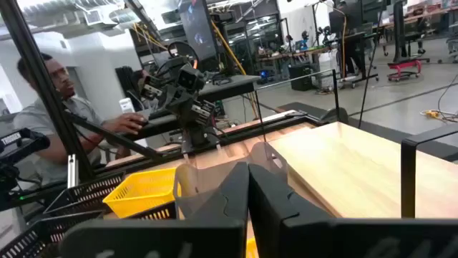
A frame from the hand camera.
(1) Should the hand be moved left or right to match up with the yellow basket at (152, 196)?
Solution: left
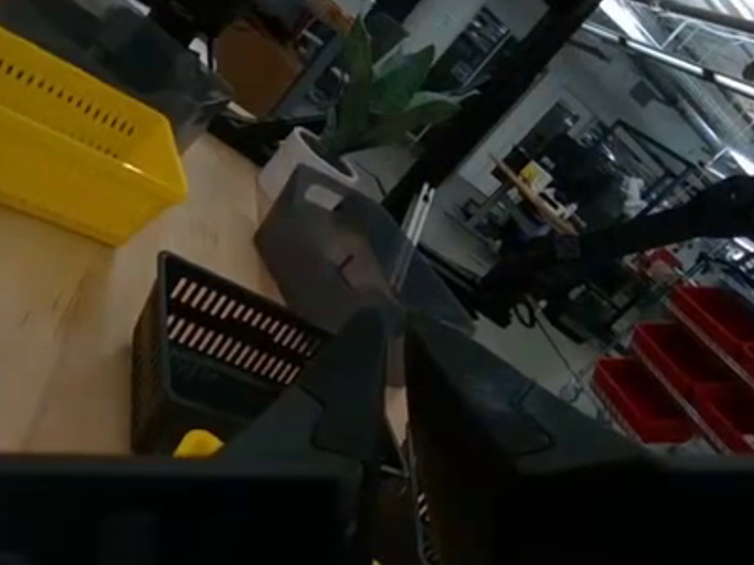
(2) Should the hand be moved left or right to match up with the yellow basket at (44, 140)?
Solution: left
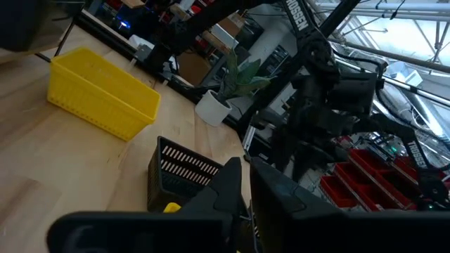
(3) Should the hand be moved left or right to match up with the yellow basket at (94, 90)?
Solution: left
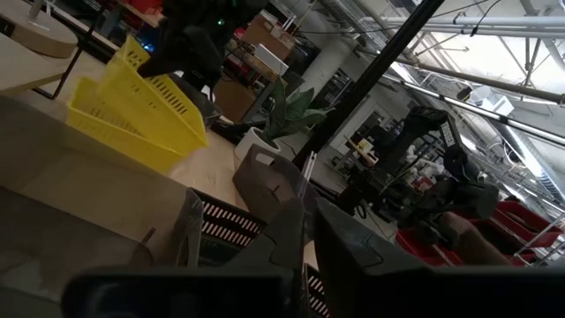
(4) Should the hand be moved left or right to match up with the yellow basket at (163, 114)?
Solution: left
